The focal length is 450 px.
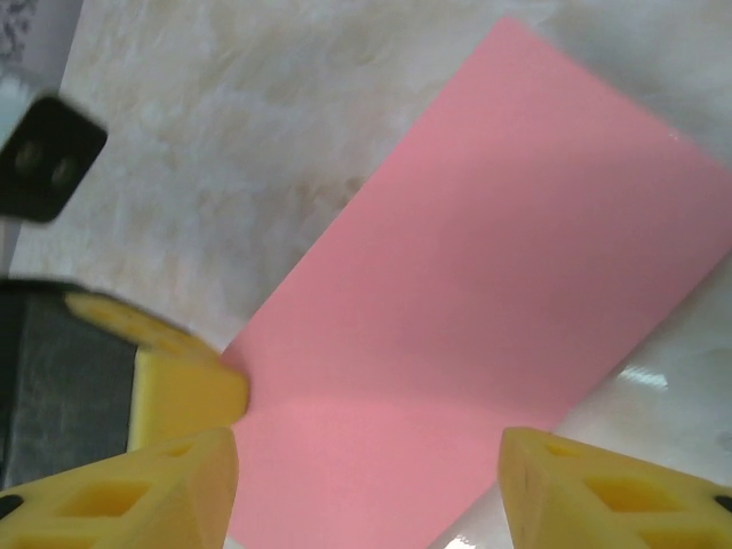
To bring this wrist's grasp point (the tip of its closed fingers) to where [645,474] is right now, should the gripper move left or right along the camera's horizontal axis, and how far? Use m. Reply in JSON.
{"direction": "right", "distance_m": 0.043}

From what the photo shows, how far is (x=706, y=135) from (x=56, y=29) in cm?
65.3

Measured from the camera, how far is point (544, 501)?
71 millimetres

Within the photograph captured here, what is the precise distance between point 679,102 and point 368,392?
14.2cm

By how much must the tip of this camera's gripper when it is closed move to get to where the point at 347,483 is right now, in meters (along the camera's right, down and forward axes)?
(-0.007, 0.034, 0.058)

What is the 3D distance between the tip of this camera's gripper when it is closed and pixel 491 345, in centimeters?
6.1

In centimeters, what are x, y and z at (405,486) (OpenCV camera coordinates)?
(1.3, 6.8, 14.6)

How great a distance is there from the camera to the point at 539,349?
13.5cm

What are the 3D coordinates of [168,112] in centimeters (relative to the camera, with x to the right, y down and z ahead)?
(-15.6, -13.2, 35.2)

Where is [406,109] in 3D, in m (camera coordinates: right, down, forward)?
(0.019, -0.082, 0.215)

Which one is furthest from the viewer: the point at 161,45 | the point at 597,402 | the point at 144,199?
the point at 161,45

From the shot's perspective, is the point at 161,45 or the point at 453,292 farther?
the point at 161,45

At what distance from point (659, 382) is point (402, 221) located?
3.75 inches

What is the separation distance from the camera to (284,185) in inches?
10.12

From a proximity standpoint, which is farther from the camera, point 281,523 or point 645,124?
point 281,523

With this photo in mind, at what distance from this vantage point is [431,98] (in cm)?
20.8

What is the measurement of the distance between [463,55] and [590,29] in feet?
0.172

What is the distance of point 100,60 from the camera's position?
1.508 feet

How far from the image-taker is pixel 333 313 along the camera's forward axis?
154mm

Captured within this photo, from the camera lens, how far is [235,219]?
278mm

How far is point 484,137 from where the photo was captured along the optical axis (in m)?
0.140

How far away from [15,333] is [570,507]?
135 millimetres

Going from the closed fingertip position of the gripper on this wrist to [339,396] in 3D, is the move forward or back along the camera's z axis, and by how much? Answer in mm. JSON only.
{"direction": "forward", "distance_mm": 59}

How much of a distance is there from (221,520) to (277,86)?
0.835 ft

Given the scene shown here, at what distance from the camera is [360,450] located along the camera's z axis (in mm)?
150

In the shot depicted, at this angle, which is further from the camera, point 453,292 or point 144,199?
point 144,199

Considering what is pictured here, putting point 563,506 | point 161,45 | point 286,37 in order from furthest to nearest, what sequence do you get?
point 161,45 → point 286,37 → point 563,506
